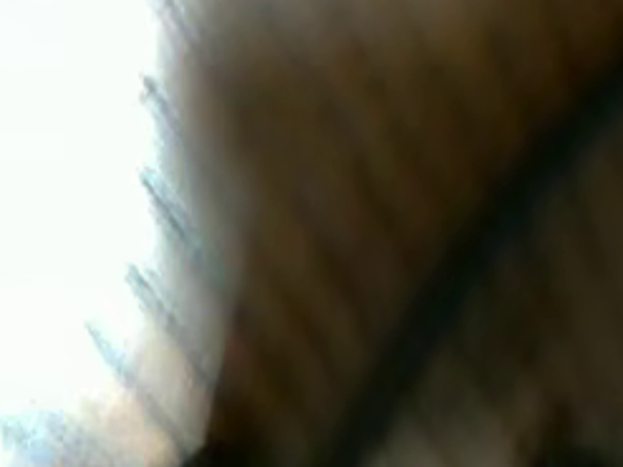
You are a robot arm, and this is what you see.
Measured from the camera, the point at (566, 21) is 0.073m away.
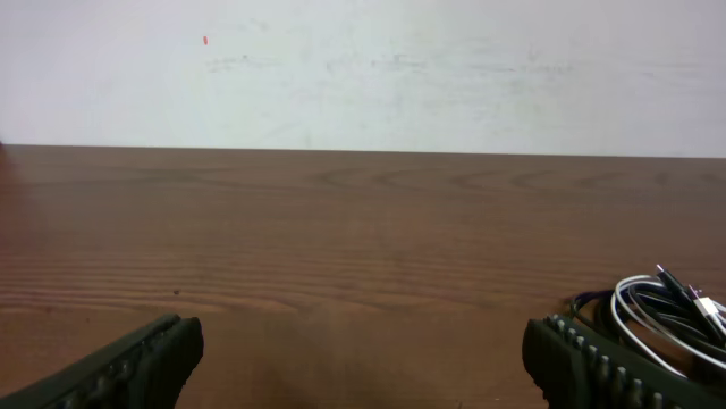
Measured from the camera, the point at (269, 253) is 0.379m away.
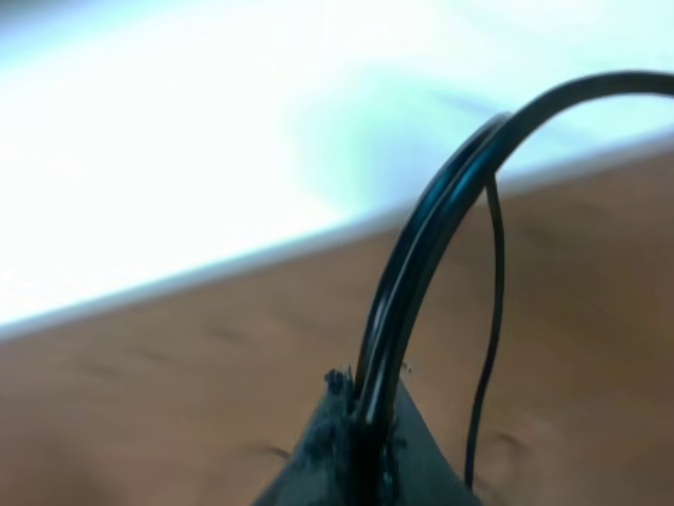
Measured from the camera, the point at (551, 221) is 0.574m away.
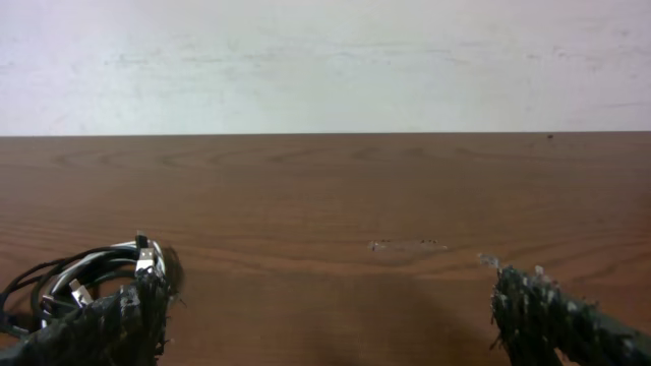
Measured from the camera, the point at (581, 51) is 0.508m away.
